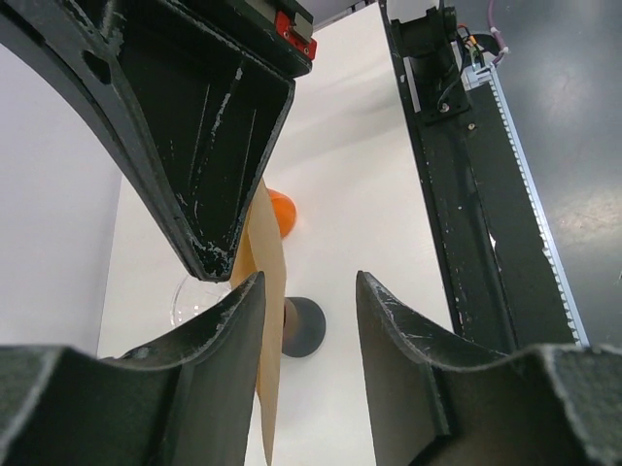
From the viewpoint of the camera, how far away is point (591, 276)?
437mm

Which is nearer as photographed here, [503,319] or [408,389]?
[408,389]

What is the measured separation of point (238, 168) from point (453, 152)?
0.491 m

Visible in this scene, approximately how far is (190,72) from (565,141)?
1.746ft

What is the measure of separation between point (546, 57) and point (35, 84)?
987 millimetres

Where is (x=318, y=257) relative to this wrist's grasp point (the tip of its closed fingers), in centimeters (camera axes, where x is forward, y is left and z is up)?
(46.3, -0.8, -1.8)

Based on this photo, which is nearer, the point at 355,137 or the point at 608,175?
the point at 608,175

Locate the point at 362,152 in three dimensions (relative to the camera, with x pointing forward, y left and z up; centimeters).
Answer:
(64.0, -8.0, 14.0)

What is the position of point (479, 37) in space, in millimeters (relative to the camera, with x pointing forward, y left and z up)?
(599, -263, 316)

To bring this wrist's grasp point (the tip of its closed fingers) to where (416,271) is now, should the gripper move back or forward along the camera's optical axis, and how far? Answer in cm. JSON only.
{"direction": "forward", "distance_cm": 38.4}

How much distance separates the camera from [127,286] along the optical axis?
0.802 meters

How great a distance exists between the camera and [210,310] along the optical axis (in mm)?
105

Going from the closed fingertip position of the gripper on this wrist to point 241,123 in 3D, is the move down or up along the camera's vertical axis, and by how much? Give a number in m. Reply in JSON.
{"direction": "up", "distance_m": 0.060}

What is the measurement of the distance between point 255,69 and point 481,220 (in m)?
0.456

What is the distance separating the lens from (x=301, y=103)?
745 mm

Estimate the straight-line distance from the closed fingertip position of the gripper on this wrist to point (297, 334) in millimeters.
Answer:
391

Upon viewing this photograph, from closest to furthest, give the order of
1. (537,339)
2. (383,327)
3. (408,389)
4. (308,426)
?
1. (408,389)
2. (383,327)
3. (537,339)
4. (308,426)

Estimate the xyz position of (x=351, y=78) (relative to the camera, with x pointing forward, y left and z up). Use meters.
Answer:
(0.707, -0.069, 0.295)

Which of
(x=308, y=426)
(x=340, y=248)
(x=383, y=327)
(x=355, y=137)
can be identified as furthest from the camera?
(x=355, y=137)

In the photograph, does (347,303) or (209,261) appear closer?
(209,261)

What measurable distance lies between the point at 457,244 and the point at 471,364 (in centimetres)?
48.5

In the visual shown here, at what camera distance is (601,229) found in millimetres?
448

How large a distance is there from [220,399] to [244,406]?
2.9 cm

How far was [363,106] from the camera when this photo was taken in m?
0.672

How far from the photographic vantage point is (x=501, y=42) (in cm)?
57.9

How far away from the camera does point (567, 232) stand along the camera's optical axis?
0.462m

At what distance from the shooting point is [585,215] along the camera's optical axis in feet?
1.508
